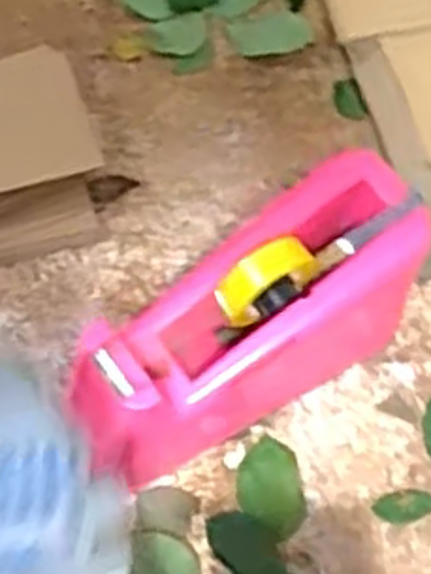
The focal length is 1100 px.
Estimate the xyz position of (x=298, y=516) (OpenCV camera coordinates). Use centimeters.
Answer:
(4.4, 12.2, 58.5)

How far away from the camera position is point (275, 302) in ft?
1.790

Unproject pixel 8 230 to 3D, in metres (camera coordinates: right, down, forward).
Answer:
(-0.117, -0.032, 0.620)

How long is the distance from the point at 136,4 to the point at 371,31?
0.170 metres

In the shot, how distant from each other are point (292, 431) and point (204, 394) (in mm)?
83

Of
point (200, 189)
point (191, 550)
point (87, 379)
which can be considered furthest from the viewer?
point (200, 189)

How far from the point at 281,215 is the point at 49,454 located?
0.223 metres

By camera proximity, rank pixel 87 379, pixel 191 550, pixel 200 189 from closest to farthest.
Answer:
pixel 87 379, pixel 191 550, pixel 200 189

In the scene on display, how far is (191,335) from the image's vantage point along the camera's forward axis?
1.789ft

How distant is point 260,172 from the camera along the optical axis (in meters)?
0.669

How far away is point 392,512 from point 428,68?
0.244 m

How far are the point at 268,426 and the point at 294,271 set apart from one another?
100 millimetres

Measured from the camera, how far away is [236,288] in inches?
21.44

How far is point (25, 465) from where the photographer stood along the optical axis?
0.371m

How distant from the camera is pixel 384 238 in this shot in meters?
0.546

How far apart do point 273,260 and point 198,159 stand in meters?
0.147

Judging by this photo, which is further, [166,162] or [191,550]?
[166,162]

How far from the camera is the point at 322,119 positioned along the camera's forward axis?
69.1 cm

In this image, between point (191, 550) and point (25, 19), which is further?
point (25, 19)

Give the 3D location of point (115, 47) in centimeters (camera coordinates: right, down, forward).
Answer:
(-6.3, -15.0, 70.2)

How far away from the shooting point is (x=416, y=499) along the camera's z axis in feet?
1.955

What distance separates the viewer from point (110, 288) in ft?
2.084
